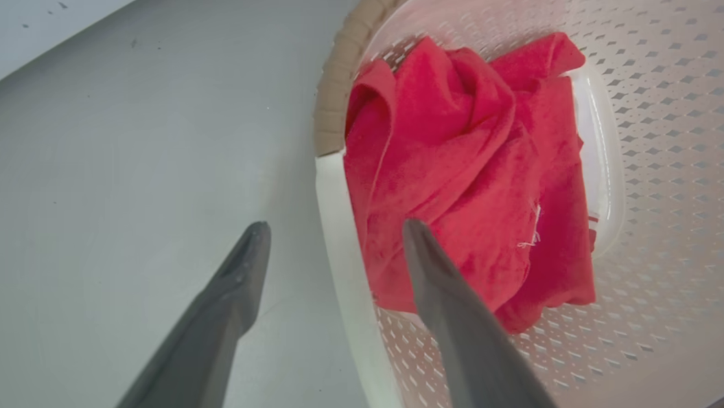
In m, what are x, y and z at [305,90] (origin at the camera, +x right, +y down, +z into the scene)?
(-0.045, -0.091, 0.269)

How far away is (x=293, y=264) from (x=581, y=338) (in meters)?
0.227

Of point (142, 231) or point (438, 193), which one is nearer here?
point (438, 193)

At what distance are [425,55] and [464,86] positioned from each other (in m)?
0.033

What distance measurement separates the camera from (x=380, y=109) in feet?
0.524

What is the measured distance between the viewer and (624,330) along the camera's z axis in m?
0.247

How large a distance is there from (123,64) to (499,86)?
26.8 cm

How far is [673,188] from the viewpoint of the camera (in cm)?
28.1

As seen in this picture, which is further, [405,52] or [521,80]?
[521,80]

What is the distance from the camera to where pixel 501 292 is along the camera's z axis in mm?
200

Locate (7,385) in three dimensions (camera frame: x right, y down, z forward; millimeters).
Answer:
(-304, 156, 254)

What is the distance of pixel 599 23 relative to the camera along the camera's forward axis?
23.4 centimetres

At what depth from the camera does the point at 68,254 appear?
253 millimetres

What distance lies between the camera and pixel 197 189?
0.265 metres

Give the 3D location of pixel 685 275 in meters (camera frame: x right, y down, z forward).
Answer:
(0.255, 0.057, 0.264)

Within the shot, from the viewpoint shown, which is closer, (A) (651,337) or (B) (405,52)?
(B) (405,52)

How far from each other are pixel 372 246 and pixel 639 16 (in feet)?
0.794

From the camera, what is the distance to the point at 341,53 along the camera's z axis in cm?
13.1

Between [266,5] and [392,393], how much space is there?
0.277 m

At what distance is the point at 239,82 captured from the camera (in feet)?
0.857

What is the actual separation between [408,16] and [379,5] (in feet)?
0.073
